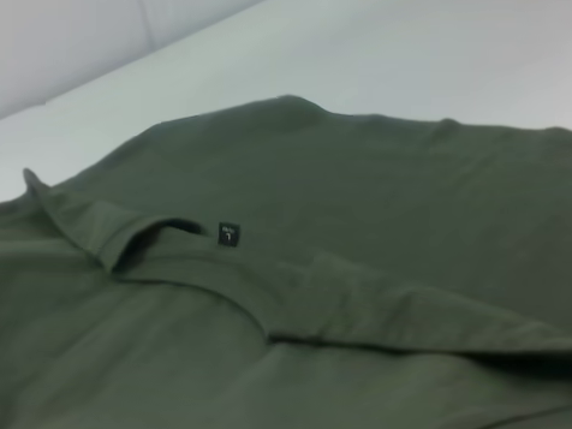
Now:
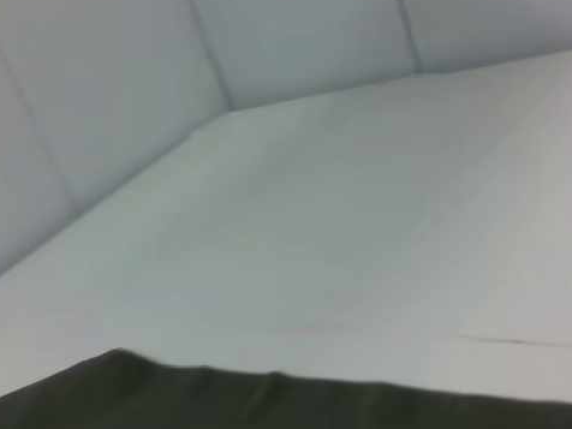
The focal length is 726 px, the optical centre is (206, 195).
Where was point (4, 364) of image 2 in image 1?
[80, 148]
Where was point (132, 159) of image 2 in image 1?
[214, 7]
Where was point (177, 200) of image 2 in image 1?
[257, 44]
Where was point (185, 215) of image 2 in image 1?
[265, 56]
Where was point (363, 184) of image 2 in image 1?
[455, 43]
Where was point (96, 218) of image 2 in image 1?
[173, 53]
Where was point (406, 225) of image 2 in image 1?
[497, 74]
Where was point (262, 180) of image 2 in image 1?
[348, 35]
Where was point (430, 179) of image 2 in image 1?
[527, 43]
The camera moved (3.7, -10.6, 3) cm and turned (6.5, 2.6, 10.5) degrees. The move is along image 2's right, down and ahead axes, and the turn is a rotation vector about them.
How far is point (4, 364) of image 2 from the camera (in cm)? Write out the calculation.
Match in image 1: (80, 148)
Lens distortion: small
Without the rotation = (80, 148) rotated by (-6.5, -2.6, -10.5) degrees = (47, 257)
Disparity in y = 257 - 364 = -107 px
Pixels from centre = 257 - 195 = 62 px
Depth = (focal length * move down - pixels from centre * move ahead) / disparity = (726 * (-10.6) - 62 * 3) / (-107) = (-7695.6 - 186) / (-107) = -7881.6 / (-107) = 73.7 cm
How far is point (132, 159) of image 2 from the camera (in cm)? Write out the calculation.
Match in image 1: (214, 7)
Lens distortion: small
Without the rotation = (214, 7) rotated by (-6.5, -2.6, -10.5) degrees = (155, 97)
Disparity in y = 97 - 159 = -62 px
Pixels from centre = 97 - 195 = -98 px
Depth = (focal length * move down - pixels from centre * move ahead) / disparity = (726 * (-10.6) - (-98) * 3) / (-62) = (-7695.6 - (-294)) / (-62) = -7401.6 / (-62) = 119.4 cm
